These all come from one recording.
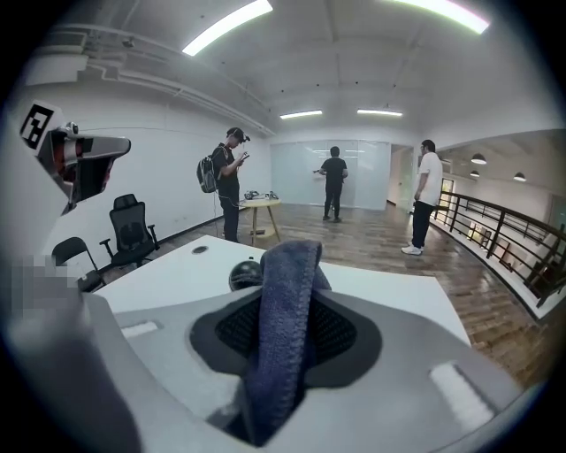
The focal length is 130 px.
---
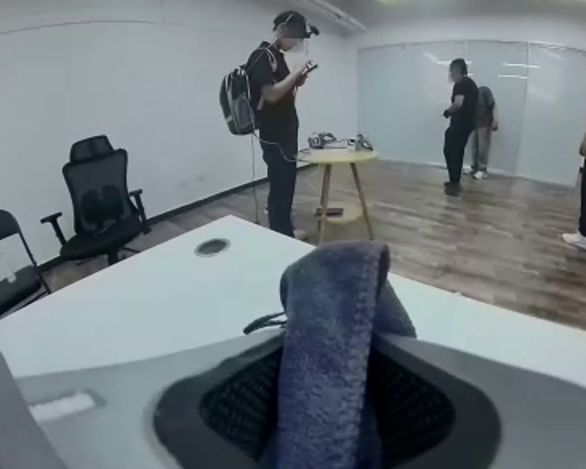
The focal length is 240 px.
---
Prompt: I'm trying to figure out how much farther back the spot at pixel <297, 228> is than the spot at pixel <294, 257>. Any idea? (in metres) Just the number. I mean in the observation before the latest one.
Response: 2.39

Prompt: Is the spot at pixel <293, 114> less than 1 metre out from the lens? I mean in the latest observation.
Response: No.

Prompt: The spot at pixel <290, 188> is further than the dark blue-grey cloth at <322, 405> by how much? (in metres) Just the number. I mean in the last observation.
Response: 1.47

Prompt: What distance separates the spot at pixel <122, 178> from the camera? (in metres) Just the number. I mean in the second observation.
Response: 1.53

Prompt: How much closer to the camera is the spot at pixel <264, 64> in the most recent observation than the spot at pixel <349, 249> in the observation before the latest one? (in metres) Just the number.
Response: 0.55

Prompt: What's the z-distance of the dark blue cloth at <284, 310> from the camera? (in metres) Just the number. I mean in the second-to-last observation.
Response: 0.07

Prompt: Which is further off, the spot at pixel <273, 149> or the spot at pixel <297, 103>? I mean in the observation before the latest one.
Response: spot at pixel <273, 149>

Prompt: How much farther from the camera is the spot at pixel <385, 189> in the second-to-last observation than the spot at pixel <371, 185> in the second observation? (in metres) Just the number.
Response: 0.60

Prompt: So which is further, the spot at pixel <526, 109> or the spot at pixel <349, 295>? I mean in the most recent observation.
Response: spot at pixel <526, 109>

